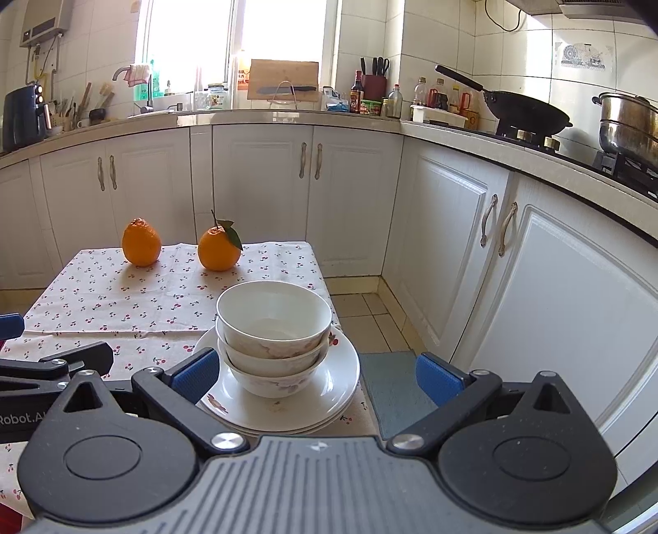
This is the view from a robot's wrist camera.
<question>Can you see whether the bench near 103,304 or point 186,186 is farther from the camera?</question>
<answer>Point 186,186</answer>
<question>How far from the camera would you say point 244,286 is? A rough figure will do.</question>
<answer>31 centimeters</answer>
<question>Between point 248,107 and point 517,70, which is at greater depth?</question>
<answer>Point 248,107</answer>
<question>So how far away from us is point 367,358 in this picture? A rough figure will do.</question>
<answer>114 centimeters</answer>
